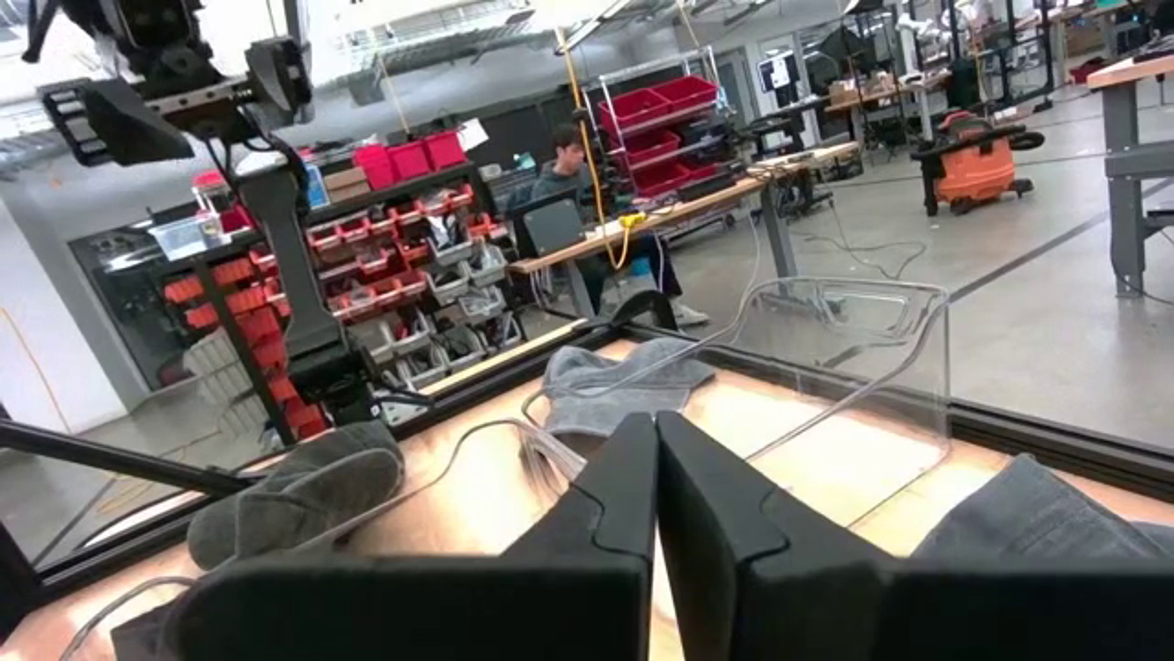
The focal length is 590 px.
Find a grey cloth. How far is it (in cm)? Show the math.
Location: (584, 373)
Opposite edges: (548, 395), (705, 380)
Size in pixels = √((705 - 548)² + (395 - 380)²) = 158 px
Actual size ≈ 16.6 cm
Distance from the camera = focal length × actual size / size in pixels = 590 × 16.6 / 158 = 62.0 cm
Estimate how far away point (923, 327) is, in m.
0.402
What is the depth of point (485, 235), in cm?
262.2
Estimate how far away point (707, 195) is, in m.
2.917
